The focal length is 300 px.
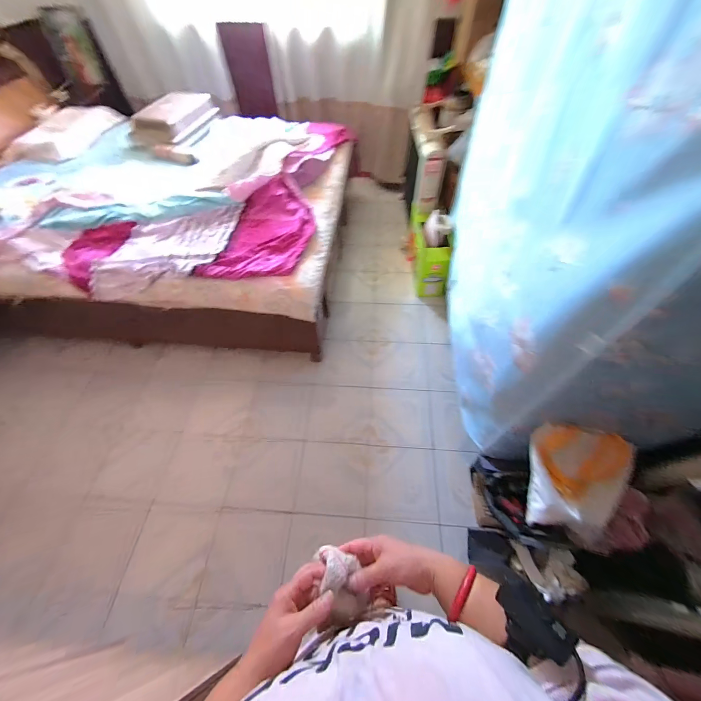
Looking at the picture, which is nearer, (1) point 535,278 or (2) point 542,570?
(1) point 535,278

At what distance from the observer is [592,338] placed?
57.3 cm

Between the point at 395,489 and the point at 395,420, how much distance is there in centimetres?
29.6

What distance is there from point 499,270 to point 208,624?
1.445 metres

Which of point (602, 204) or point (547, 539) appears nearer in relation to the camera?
point (602, 204)

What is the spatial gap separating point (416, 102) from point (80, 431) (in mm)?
2652

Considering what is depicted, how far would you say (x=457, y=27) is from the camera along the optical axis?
1595 millimetres

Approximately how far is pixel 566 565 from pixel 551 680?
810 mm

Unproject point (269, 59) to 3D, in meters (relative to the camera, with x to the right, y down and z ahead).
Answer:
(-0.566, -2.033, 2.080)

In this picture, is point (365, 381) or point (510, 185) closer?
point (510, 185)

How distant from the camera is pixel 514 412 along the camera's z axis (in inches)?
33.40

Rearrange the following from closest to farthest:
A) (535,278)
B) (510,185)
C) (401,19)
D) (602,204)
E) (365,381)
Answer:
(602,204) < (535,278) < (510,185) < (365,381) < (401,19)

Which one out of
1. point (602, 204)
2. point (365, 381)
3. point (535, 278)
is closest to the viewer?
point (602, 204)

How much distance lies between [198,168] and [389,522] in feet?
6.916

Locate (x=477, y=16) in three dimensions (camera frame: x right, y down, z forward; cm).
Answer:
(63.3, -166.4, 148.3)

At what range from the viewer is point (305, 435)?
137.1 cm

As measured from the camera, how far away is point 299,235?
130.6 centimetres

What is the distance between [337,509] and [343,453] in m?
0.227

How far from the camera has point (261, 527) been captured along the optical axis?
115.4 cm

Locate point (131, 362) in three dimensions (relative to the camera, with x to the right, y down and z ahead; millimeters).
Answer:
(-1149, 62, 1560)

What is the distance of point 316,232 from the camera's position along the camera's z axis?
1325 mm

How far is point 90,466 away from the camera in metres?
1.313

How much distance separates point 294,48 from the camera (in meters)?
2.018
